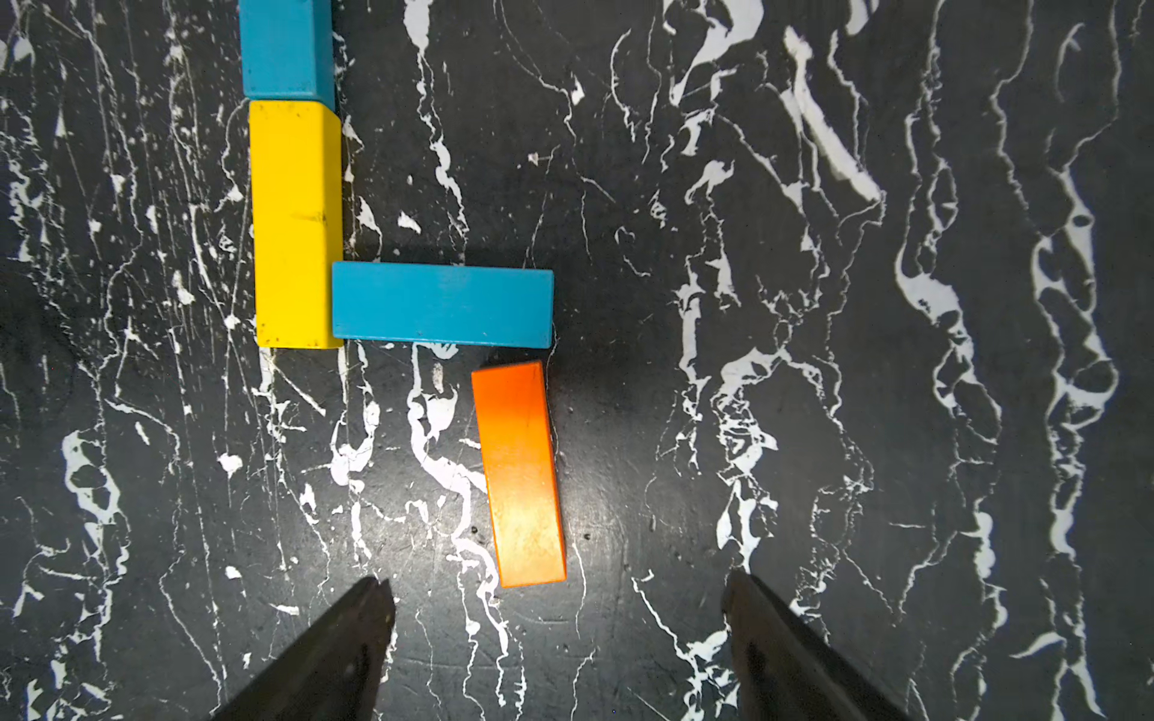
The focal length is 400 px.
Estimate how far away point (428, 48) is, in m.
0.168
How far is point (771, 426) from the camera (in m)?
0.179
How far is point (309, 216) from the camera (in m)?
0.162
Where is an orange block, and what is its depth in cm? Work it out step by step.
Position in the image: (518, 474)
Opposite edges: (506, 366), (536, 584)
Size in the image = √((536 - 506)² + (584 - 366)²) = 220 px
Real size ≈ 8.9 cm
Distance from the camera = focal length · real size / size in the image = 400 · 8.9 / 220 = 16.2 cm
